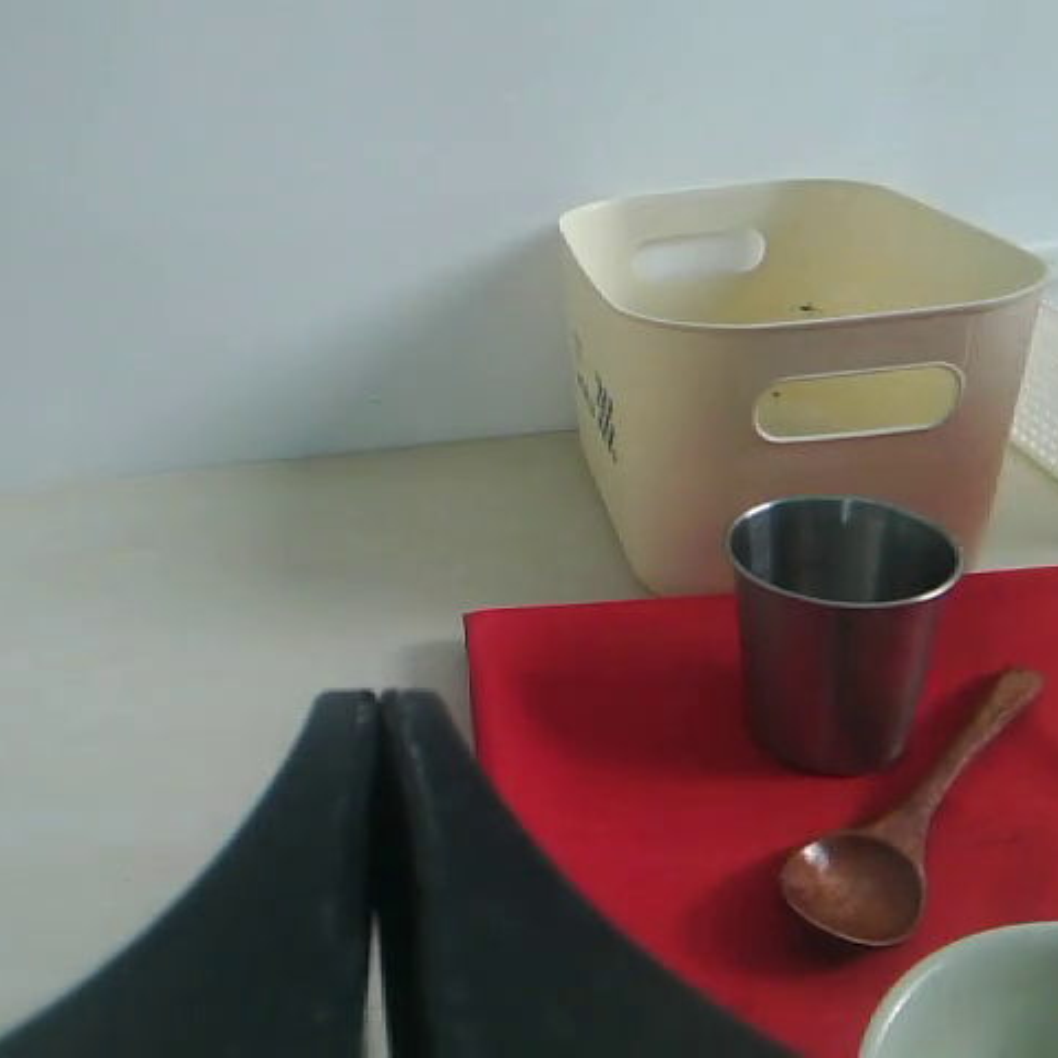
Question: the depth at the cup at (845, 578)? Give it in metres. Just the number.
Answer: 0.396

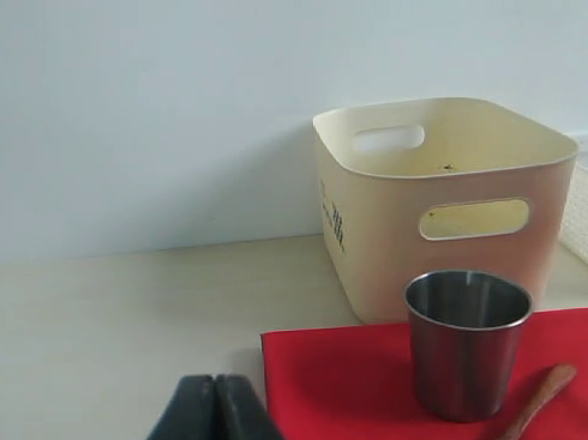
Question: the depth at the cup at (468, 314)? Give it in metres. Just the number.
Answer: 0.396

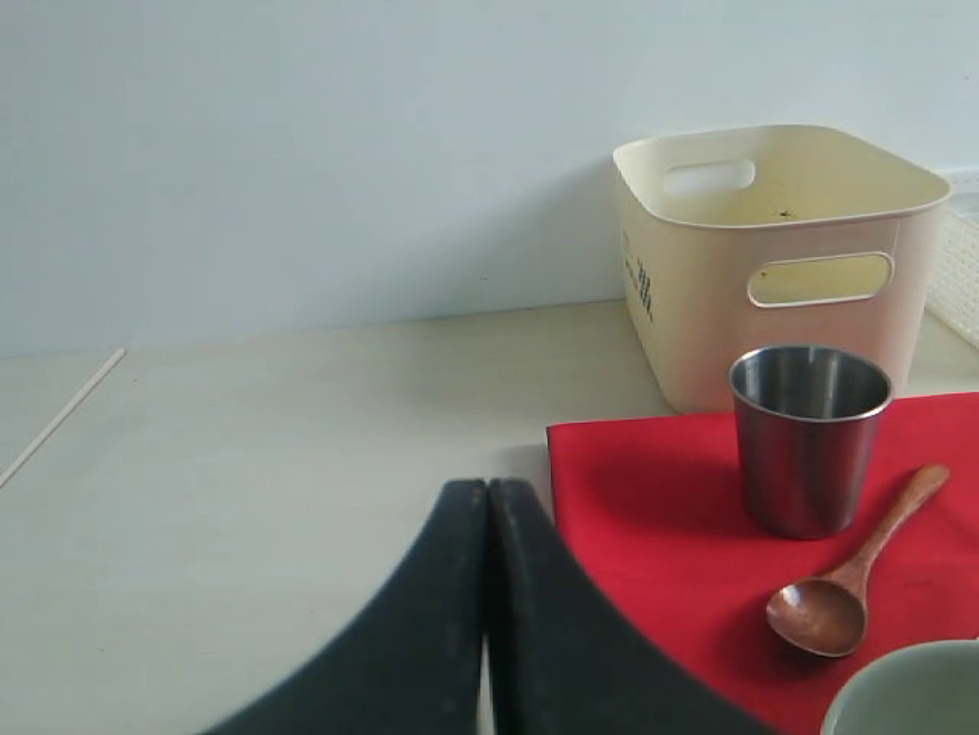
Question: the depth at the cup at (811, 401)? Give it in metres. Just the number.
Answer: 0.396

